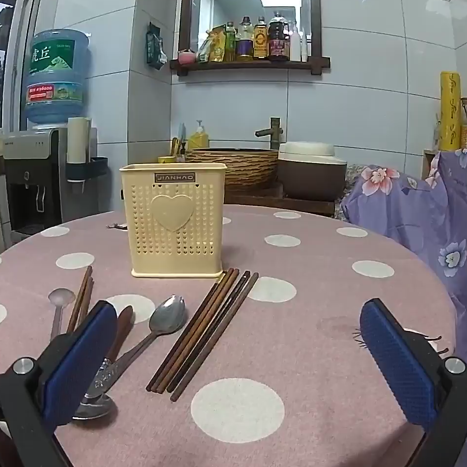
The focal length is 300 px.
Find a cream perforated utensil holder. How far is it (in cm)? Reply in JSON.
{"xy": [173, 201], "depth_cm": 39.0}
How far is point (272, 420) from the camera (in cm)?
18.7
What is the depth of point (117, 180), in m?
1.19
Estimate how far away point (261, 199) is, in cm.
100.8
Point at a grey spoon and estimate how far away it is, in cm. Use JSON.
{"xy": [61, 296], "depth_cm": 33.9}
